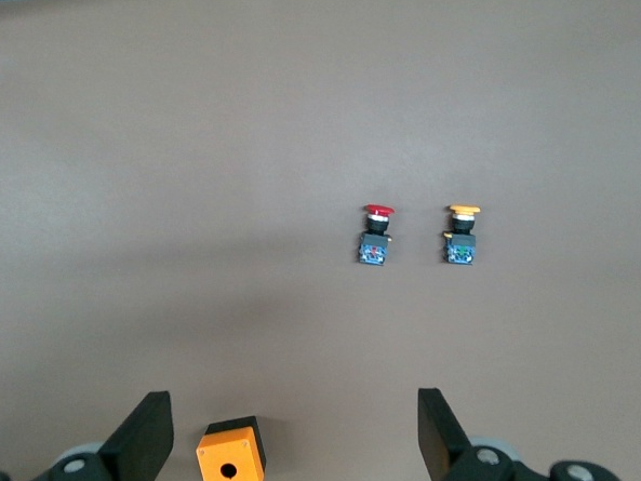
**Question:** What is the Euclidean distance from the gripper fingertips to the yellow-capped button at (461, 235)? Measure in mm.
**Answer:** It's 440 mm.

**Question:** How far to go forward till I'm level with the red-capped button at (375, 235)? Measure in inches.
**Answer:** 15.6 in or so.

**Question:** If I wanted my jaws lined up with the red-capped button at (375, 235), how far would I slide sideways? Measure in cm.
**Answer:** 8.5 cm right or so.

